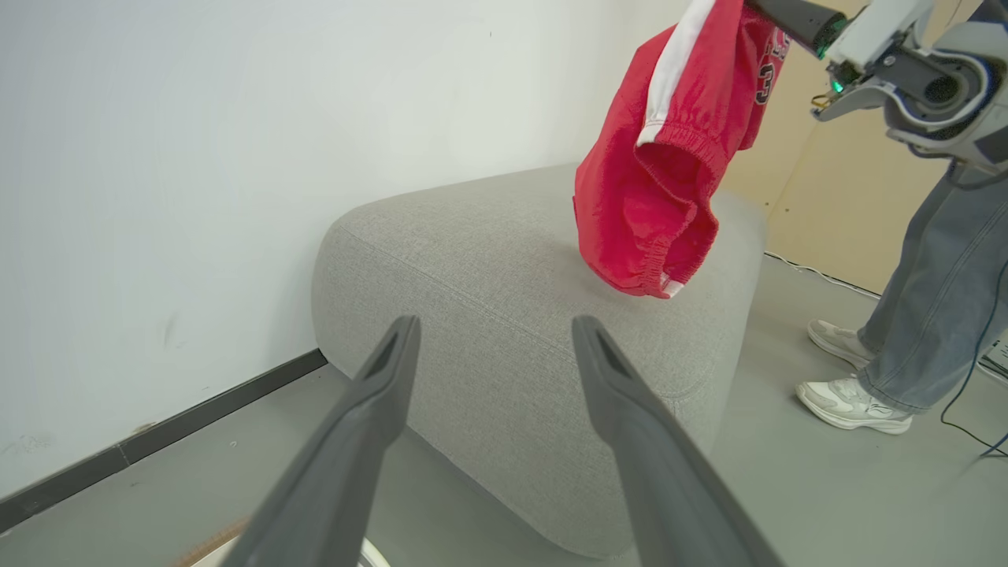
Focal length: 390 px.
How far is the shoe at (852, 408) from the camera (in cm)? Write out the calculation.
Physical span ≈ 10.5 cm
Opposite edges: (851, 428), (856, 379)
Span in the image = sqrt((856 - 851)^2 + (428 - 379)^2) = 49 px
Depth = focal length * physical span / span in the image = 390 * 10.5 / 49 = 83.6 cm
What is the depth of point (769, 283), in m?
1.444
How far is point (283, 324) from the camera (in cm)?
60.3
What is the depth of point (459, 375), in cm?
40.3
